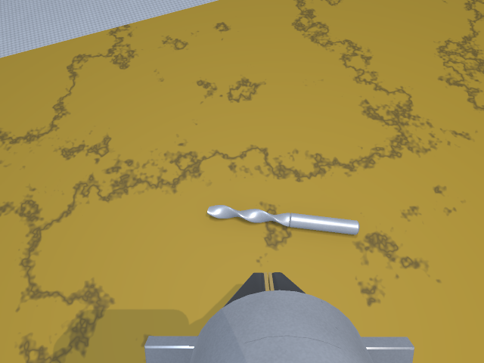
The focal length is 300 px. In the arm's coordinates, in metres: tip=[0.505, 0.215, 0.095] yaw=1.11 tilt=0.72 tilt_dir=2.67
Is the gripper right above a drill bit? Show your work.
Drill bit: at (288, 219)
Spot straight below the gripper: (263, 289)
Error right in the picture ≈ 0.019 m
Error up in the picture ≈ 0.049 m
Picture right, in the arm's axes = (cos(yaw), sin(yaw)) = (cos(1.11), sin(1.11)) = (0.445, 0.896)
Picture up, in the arm's axes = (-sin(yaw), cos(yaw)) = (-0.896, 0.445)
Move = error right × picture right + error up × picture up = 0.019 × (0.445, 0.896) + 0.049 × (-0.896, 0.445) = (-0.035, 0.039) m
Target = tip + move = (0.505, 0.215) + (-0.035, 0.039) = (0.470, 0.254) m
Length of the move = √((-0.035)² + 0.039²) = 0.052 m
Lined up (within 0.02 m)? 0.052 ≥ 0.02, so no
